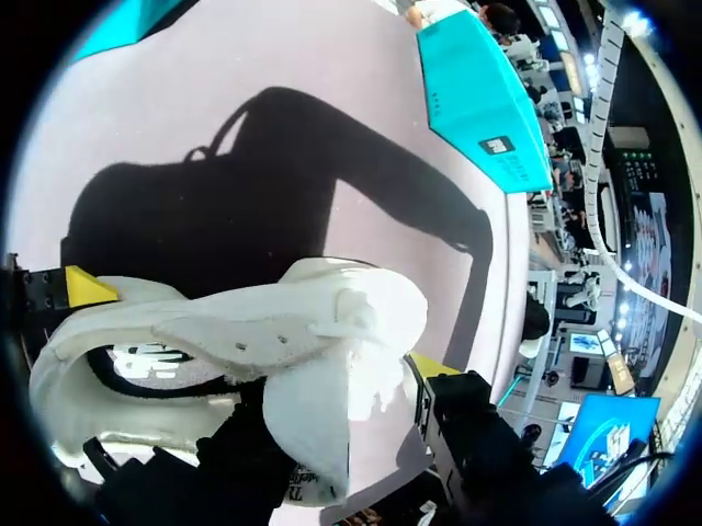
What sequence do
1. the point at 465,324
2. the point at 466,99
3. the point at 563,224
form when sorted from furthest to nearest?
the point at 563,224 → the point at 465,324 → the point at 466,99

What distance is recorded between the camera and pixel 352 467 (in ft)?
0.732

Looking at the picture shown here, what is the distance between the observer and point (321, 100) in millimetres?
183

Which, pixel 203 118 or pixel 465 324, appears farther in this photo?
pixel 465 324

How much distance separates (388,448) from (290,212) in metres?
0.338

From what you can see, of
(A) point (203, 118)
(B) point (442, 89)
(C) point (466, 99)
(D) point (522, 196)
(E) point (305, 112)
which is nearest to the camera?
(A) point (203, 118)

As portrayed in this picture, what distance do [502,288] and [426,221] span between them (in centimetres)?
35.6

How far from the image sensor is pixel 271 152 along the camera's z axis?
16.0 centimetres

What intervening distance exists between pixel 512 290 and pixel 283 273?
2.045 ft

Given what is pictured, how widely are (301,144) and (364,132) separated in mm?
80

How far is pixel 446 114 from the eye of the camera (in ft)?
0.867

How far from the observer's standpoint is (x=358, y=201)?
0.714 ft

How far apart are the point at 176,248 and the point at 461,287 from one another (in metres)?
0.372

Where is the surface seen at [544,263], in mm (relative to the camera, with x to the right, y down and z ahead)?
(2710, -90, 2760)

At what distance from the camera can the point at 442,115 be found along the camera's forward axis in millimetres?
270

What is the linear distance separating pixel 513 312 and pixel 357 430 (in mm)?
589

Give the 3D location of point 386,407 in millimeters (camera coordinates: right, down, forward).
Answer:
(25, 169, 248)

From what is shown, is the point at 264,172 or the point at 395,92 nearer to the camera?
the point at 264,172

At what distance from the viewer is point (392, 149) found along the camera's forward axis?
0.801ft

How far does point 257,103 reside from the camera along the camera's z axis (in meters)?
0.144

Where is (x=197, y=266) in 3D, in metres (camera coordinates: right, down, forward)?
(-0.119, -0.002, 0.131)

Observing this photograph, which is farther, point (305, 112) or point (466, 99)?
point (466, 99)

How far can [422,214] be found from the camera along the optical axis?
0.924ft
